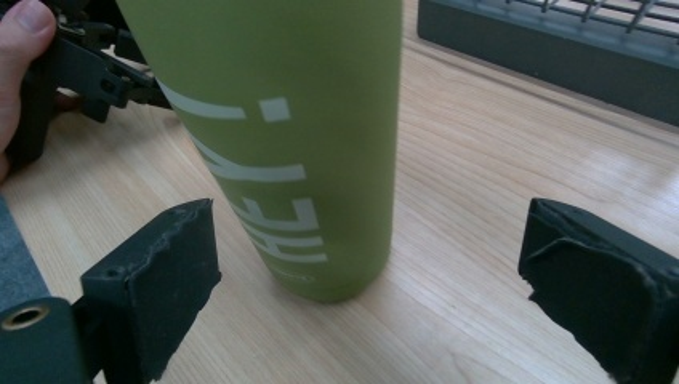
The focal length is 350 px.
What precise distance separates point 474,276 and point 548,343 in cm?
4.3

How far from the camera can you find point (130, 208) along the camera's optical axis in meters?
0.24

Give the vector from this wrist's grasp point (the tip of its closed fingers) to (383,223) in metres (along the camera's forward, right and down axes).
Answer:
(0.035, 0.010, 0.007)

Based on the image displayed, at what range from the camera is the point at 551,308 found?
83 mm

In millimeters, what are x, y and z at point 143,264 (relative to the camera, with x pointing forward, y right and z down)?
(63, -36, 13)

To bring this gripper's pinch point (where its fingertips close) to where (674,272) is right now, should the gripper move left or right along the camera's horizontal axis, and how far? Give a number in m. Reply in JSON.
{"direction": "right", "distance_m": 0.048}

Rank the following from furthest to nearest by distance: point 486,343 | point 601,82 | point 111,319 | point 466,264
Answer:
point 601,82, point 466,264, point 486,343, point 111,319

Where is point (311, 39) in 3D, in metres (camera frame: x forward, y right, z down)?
(0.063, -0.005, -0.028)

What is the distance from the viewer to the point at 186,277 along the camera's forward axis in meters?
0.08

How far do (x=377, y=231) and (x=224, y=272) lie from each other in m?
0.10

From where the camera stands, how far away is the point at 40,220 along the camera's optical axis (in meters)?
0.24

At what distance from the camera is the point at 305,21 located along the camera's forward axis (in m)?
0.06

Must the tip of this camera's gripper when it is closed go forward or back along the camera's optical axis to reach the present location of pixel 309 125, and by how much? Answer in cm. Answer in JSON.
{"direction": "back", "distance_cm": 3.0}

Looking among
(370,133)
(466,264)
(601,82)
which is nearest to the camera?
(370,133)

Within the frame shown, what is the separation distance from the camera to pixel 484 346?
0.532 ft

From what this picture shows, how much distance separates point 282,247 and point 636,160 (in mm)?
228

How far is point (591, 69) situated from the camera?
24.4 centimetres

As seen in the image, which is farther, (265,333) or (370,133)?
(265,333)

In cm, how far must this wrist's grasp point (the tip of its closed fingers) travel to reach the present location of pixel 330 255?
3.4

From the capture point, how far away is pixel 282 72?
2.60 inches

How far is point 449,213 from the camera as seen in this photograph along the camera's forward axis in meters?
0.21

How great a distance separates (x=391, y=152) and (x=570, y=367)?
0.13 m

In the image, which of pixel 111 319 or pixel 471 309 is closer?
pixel 111 319

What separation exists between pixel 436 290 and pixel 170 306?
14.1 centimetres

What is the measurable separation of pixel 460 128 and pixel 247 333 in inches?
7.59

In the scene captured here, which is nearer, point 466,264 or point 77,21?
point 466,264

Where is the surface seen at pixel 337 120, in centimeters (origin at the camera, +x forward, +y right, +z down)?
(9.0, 0.0, -1.8)
